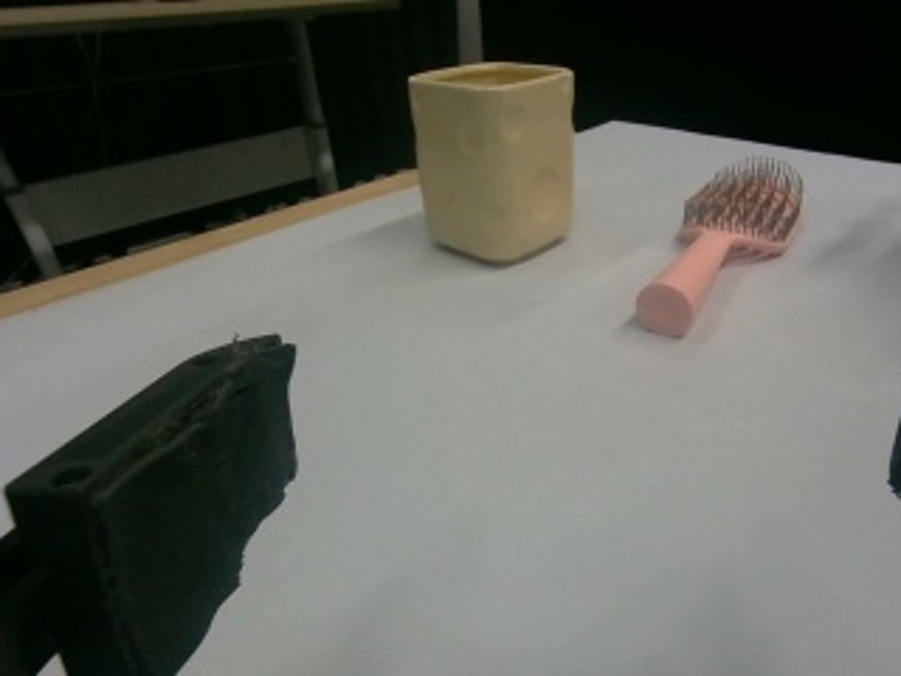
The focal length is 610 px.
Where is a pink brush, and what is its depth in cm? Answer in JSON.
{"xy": [744, 209], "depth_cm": 39.9}
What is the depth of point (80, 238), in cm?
150.4
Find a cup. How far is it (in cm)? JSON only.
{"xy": [491, 108], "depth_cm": 33.8}
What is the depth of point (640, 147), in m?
0.633
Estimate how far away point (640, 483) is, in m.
0.231
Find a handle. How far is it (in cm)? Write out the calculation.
Position in the image: (668, 299)
Edge pixels: (663, 270), (706, 292)
Span in pixels = sqrt((706 - 663)^2 + (292 - 270)^2) = 48 px
True span ≈ 2.5 cm
Depth = focal length * true span / span in pixels = 610 * 2.5 / 48 = 31.8 cm
